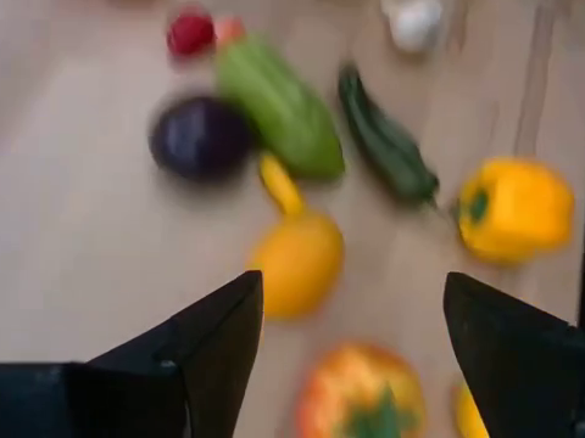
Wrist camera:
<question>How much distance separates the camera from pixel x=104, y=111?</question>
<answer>approx. 281mm</answer>
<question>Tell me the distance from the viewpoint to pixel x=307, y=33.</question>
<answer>approx. 341mm</answer>
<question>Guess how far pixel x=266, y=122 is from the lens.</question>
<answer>approx. 272mm</answer>
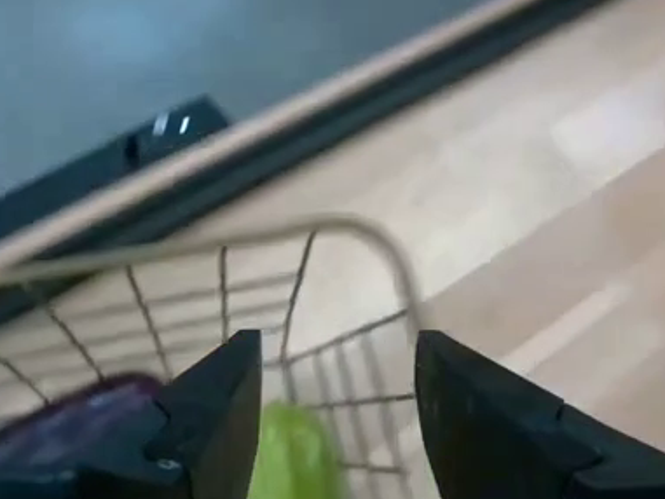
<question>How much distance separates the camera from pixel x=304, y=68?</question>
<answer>approx. 1348mm</answer>
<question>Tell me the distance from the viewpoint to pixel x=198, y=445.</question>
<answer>approx. 65mm</answer>
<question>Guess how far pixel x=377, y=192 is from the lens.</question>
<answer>approx. 323mm</answer>
